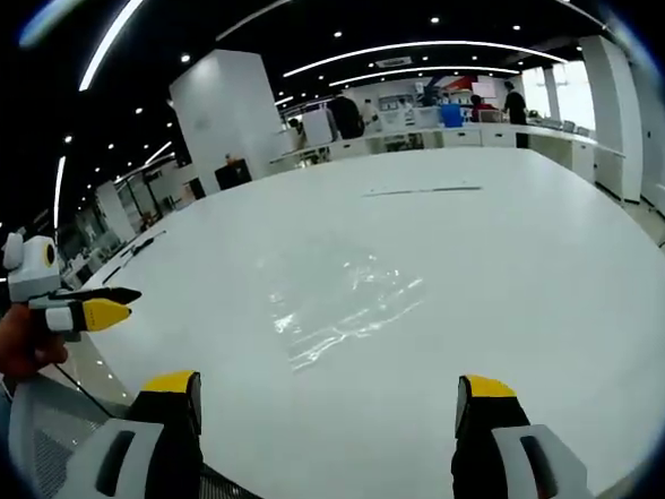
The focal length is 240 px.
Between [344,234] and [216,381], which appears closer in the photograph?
[216,381]

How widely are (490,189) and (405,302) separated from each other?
393 mm

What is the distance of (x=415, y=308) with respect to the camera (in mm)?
226

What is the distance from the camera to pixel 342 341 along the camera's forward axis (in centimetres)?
21.4

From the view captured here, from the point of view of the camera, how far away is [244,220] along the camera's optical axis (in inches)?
25.54

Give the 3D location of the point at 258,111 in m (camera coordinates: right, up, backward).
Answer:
(-0.845, 1.607, -2.323)

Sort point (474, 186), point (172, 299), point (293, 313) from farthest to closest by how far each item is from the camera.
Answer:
point (474, 186) > point (172, 299) > point (293, 313)

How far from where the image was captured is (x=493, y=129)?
1697mm

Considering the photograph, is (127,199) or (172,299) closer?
(172,299)

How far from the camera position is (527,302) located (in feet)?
0.588

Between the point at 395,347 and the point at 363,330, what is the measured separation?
0.038 metres

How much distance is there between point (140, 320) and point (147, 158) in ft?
18.641

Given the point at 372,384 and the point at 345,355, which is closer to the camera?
the point at 372,384

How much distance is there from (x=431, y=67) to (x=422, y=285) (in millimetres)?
6658

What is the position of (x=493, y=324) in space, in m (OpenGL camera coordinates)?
(0.151, -0.068, -0.177)

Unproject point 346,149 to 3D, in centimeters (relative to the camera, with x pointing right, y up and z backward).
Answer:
(14.0, 97.0, -217.1)

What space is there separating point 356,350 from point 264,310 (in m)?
0.135

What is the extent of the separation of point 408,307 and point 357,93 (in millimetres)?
6347

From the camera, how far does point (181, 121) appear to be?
2043 mm

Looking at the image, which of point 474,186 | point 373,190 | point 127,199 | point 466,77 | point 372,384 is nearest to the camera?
point 372,384

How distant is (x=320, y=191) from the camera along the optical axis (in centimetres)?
69.3

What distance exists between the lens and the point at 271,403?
0.167 metres

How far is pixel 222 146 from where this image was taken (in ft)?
7.128
